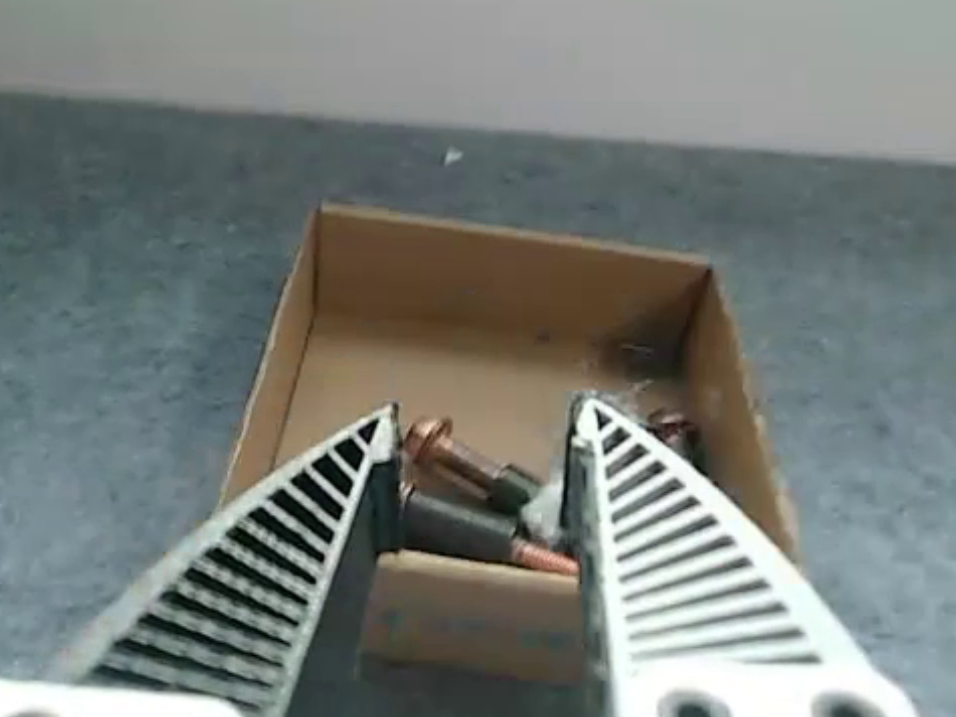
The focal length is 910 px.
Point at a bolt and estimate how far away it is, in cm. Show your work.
Location: (504, 486)
Edge pixels: (411, 428), (523, 503)
Span in pixels = sqrt((523 - 411)^2 + (503 - 428)^2) = 135 px
True span: about 4.4 cm
Distance from the camera = focal length * true span / span in pixels = 910 * 4.4 / 135 = 29.7 cm
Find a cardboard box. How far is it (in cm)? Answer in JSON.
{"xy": [478, 325], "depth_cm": 36.7}
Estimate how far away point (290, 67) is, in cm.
47.2
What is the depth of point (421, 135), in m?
0.48
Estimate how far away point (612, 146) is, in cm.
49.8
